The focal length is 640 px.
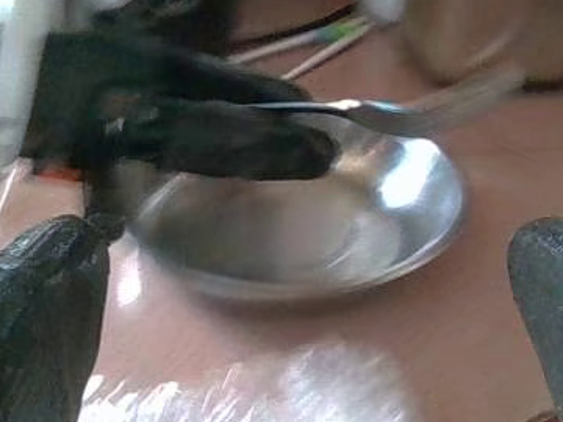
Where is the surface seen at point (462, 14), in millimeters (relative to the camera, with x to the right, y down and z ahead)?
(117, -128, 400)

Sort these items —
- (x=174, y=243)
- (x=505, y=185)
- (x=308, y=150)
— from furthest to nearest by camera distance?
1. (x=505, y=185)
2. (x=174, y=243)
3. (x=308, y=150)

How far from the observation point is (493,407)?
0.21 metres

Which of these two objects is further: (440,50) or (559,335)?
(440,50)

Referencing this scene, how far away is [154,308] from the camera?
9.77 inches

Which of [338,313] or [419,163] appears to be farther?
[419,163]

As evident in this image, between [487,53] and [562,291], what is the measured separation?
1.182 ft

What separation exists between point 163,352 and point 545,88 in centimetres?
33.8

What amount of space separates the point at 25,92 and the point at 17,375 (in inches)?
5.27

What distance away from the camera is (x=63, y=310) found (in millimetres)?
77

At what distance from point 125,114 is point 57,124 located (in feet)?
0.07

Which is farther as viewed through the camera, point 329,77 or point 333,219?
point 329,77

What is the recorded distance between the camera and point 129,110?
0.20 meters

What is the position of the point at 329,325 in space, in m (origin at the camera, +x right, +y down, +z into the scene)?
(0.018, 0.044, 0.240)

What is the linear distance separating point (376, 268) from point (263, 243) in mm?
51

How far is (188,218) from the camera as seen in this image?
280 millimetres

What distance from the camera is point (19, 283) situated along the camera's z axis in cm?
7.2

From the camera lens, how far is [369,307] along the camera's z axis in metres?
0.25

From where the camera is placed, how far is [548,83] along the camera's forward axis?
428 millimetres

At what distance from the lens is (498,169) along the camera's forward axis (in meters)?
0.35

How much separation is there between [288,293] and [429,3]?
27.6 centimetres

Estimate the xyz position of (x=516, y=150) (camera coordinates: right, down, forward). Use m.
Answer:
(0.139, -0.036, 0.366)

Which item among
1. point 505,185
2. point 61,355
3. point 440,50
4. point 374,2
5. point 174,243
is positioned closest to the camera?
point 61,355
